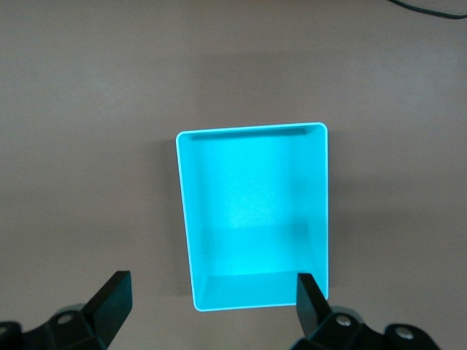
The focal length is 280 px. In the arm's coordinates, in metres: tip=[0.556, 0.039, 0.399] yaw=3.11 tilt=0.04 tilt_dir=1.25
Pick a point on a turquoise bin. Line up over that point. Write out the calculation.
Turquoise bin: pixel (253, 181)
Going straight down, the gripper lands at: (230, 175)
Error right in the picture ≈ 0.044 m
Error up in the picture ≈ -0.013 m
Picture right, in the arm's axes = (cos(yaw), sin(yaw)) = (cos(3.11), sin(3.11)) = (-1.000, 0.032)
Picture up, in the arm's axes = (-sin(yaw), cos(yaw)) = (-0.032, -1.000)
Move = error right * picture right + error up * picture up = 0.044 * (-1.000, 0.032) + (-0.013) * (-0.032, -1.000) = (-0.044, 0.014) m
New position = tip + move = (0.556, 0.039) + (-0.044, 0.014) = (0.512, 0.053) m
Distance to move = sqrt((-0.044)^2 + 0.014^2) = 0.046 m
Lined up before moving (within 0.02 m)? 0.046 >= 0.02, so no
